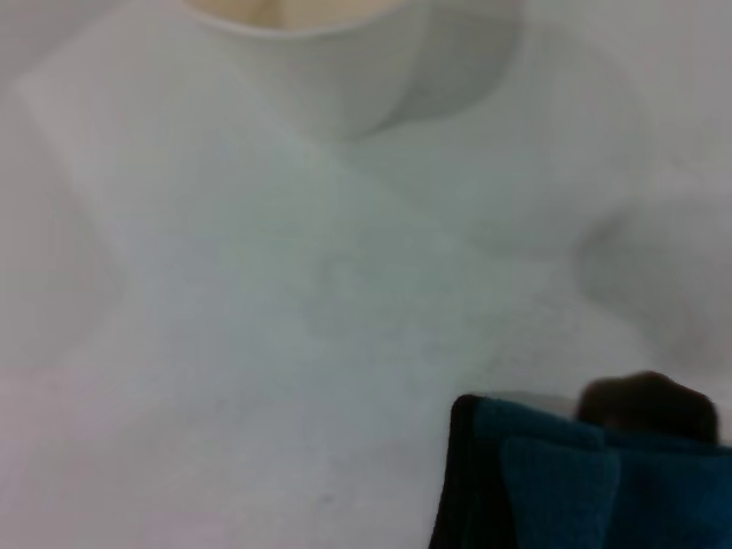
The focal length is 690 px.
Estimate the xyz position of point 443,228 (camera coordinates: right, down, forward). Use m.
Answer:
(0.021, -0.015, 0.212)

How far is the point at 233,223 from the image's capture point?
21.4cm

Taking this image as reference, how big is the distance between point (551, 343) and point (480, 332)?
2.1cm

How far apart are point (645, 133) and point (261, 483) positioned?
0.156m

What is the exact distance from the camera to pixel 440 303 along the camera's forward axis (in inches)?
8.22

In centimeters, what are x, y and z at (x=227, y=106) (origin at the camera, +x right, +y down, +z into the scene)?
(-4.6, -5.4, 22.0)

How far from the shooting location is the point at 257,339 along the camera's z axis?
208mm

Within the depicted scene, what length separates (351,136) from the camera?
21.7 cm

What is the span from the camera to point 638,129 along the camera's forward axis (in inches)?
8.47

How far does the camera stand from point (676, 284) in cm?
20.7

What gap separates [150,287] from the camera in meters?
0.212

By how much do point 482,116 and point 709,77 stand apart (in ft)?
0.234

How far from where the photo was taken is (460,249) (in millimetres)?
211

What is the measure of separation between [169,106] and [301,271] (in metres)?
0.068
